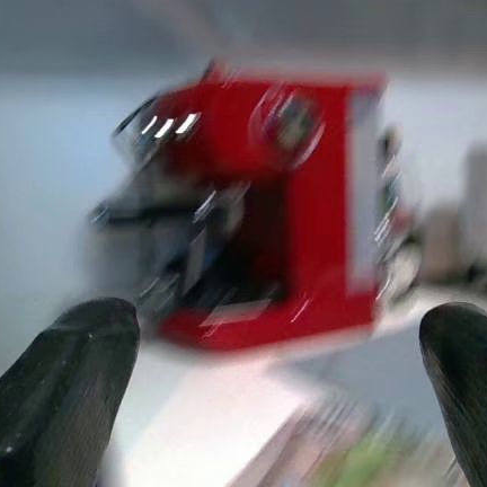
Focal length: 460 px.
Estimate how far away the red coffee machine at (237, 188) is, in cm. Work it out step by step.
Real size ≈ 26.6 cm
Edge pixels: (233, 348), (241, 75)
Apparent size = sqrt((241 - 233)^2 + (348 - 75)^2) = 273 px
Distance from the camera = focal length * real size / apparent size = 460 * 26.6 / 273 = 44.8 cm
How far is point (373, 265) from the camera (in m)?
0.52
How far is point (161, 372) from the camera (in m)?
0.42
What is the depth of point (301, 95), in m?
0.45
